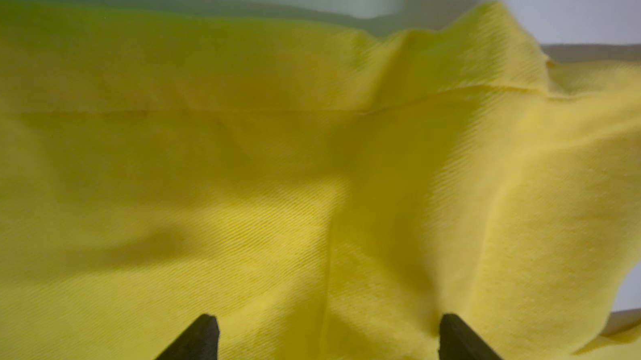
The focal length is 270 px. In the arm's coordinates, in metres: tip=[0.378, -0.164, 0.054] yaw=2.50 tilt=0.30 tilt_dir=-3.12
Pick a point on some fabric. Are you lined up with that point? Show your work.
Fabric: pixel (321, 184)
Going straight down, the gripper lands at: (307, 266)
Offset right in the picture ≈ 0.007 m
Offset up in the picture ≈ 0.039 m
Picture right, in the arm's axes = (cos(yaw), sin(yaw)) = (cos(2.50), sin(2.50)) = (-0.801, 0.598)
Picture up, in the arm's axes = (-sin(yaw), cos(yaw)) = (-0.598, -0.801)
Move = offset right * picture right + offset up * picture up = 0.007 * (-0.801, 0.598) + 0.039 * (-0.598, -0.801) = (-0.029, -0.027) m
Target = tip + move = (0.378, -0.164) + (-0.029, -0.027) = (0.349, -0.191) m
Length of the move = sqrt((-0.029)^2 + (-0.027)^2) = 0.040 m
Lined up (within 0.02 m)? 0.040 >= 0.02, so no
